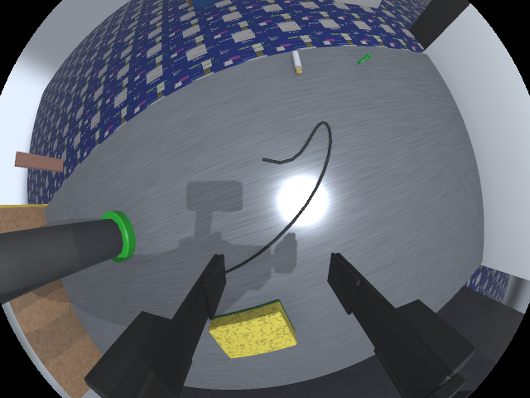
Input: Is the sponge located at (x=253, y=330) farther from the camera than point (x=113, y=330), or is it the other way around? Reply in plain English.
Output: Ranking the sponge located at (x=253, y=330) and point (x=113, y=330) by depth, the farther comes out as point (x=113, y=330).
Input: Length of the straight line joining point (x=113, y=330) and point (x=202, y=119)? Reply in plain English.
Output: The real-world distance between point (x=113, y=330) and point (x=202, y=119) is approximately 53.6 cm.
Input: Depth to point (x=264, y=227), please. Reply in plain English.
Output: The scene depth at point (x=264, y=227) is 22.3 cm.
